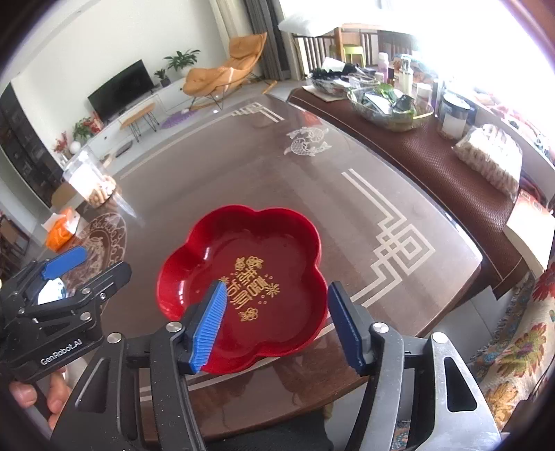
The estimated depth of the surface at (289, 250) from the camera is 232 millimeters.
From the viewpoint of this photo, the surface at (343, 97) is 609 millimeters away.
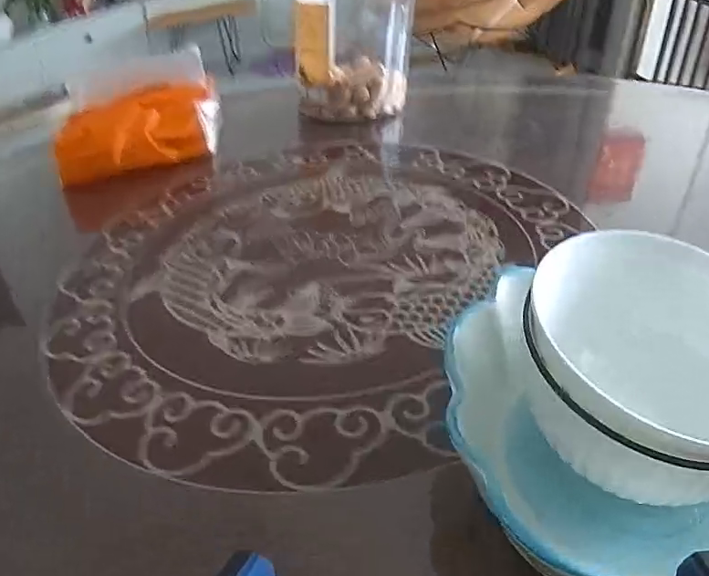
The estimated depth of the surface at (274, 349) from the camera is 281 millimeters.
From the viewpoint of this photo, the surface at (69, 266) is 358 millimeters away.
